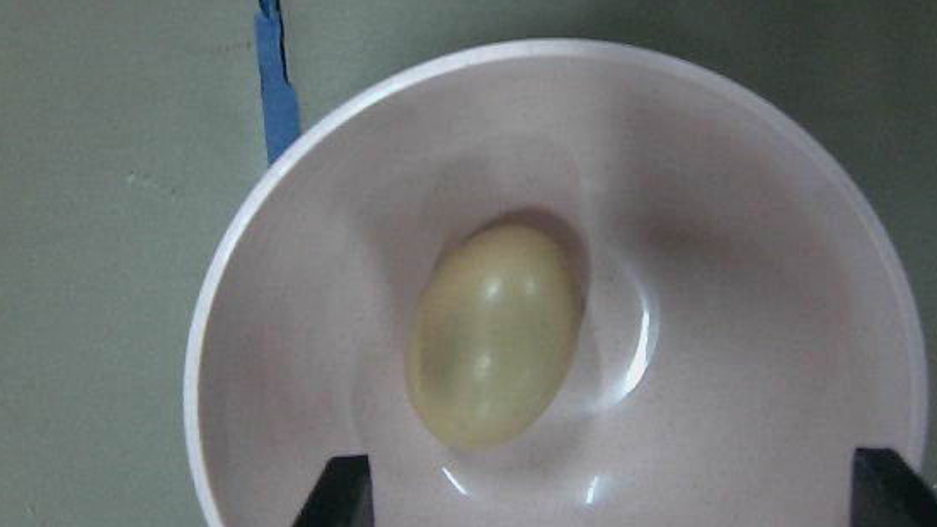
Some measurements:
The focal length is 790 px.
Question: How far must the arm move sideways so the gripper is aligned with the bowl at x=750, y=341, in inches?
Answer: The off-center distance of the bowl at x=750, y=341 from the gripper centerline is 1.6 in to the right.

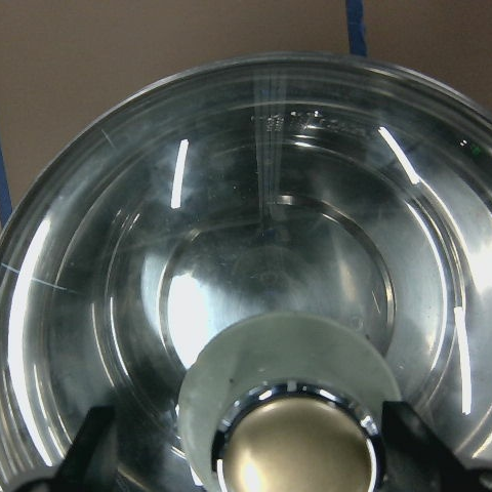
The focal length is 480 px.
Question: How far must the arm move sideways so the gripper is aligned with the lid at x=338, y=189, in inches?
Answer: The off-center distance of the lid at x=338, y=189 from the gripper centerline is 2.3 in to the right.

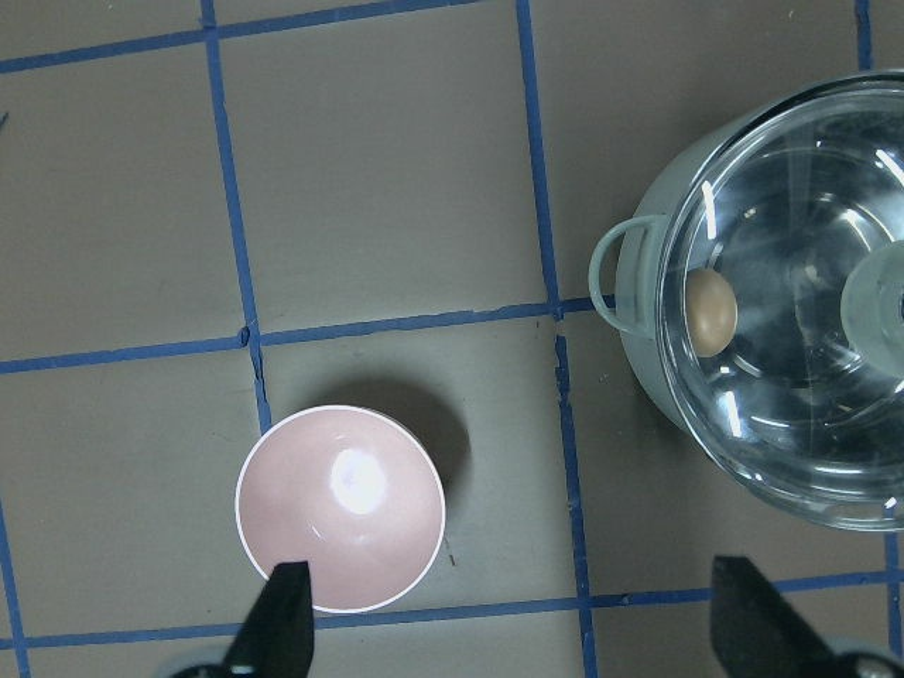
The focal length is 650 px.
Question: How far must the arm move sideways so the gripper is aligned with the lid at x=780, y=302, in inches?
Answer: The off-center distance of the lid at x=780, y=302 from the gripper centerline is 8.4 in to the right.

